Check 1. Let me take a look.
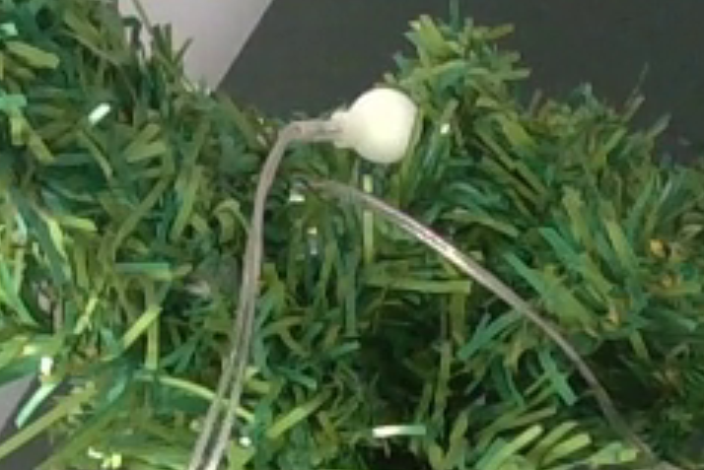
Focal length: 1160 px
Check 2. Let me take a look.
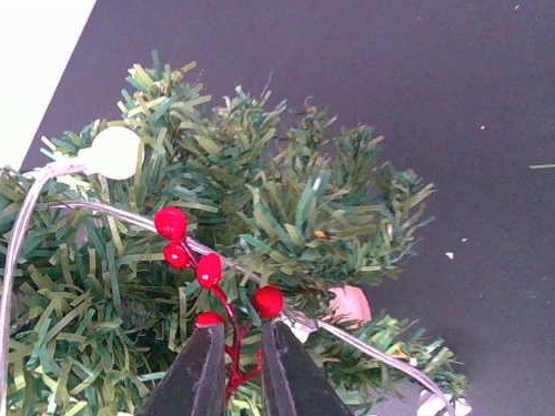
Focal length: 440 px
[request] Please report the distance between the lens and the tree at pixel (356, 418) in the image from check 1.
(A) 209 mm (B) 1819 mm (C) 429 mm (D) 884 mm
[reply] A
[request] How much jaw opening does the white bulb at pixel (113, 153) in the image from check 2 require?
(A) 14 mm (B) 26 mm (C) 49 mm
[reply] A
